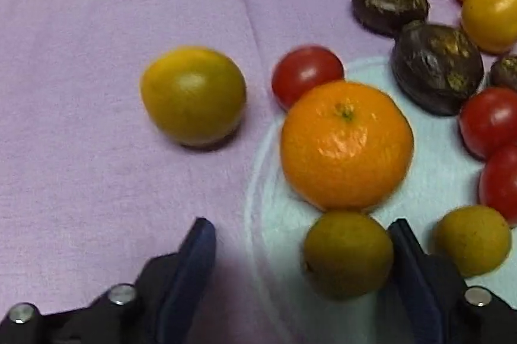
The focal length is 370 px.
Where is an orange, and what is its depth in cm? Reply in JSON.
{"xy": [345, 137], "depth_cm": 10.9}
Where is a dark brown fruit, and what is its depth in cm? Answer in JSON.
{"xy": [437, 64], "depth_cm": 14.5}
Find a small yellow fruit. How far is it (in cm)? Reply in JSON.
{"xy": [473, 235], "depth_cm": 10.5}
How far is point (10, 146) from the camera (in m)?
0.138
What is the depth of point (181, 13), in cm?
18.9
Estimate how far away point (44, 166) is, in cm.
13.4
